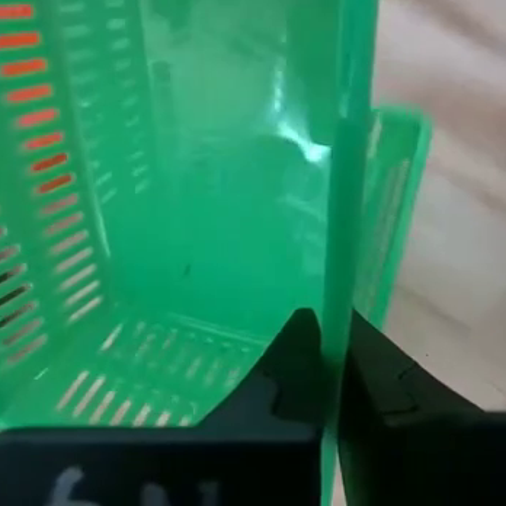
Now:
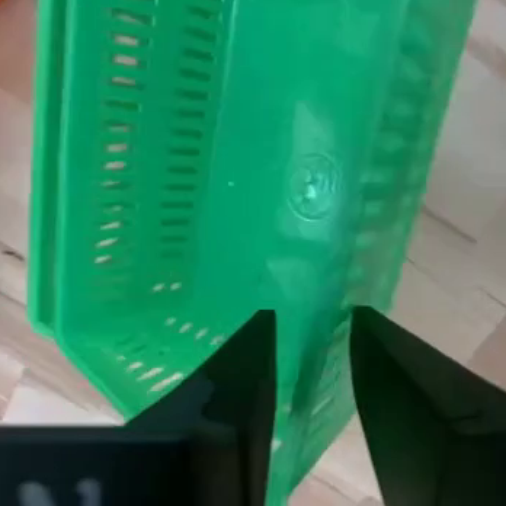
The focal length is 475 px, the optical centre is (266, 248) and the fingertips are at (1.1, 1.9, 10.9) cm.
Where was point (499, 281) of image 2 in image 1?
[497, 370]
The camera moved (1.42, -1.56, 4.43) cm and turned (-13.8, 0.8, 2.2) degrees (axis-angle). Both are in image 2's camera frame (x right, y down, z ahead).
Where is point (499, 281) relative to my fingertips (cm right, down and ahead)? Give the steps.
In image 1: (497, 370)
Lens distortion: small
Without the rotation = (497, 370) rotated by (13.8, -0.8, -2.2) degrees = (484, 244)
Shift in y = 244 - 281 = -37 px
Pixels from centre = 244 - 248 = -4 px
Depth = (focal length * move down - pixels from centre * move ahead) / shift = (475 * (-1.56) - (-4) * 4.43) / (-37) = (-741 - (-17.72)) / (-37) = -723.28 / (-37) = 19.5 cm
Right of the camera = (x - centre x) * depth / focal length = (499 - 266) * 19.5 / 475 = 9.6 cm
Down from the camera = (y - centre y) * depth / focal length = (281 - 248) * 19.5 / 475 = 1.4 cm
From the fingertips = (right, down, depth) - fingertips = (9.6, 1.4, 19.5) - (1.1, 1.9, 10.9) = (8.5, -0.5, 8.6) cm
Between the fingers? no
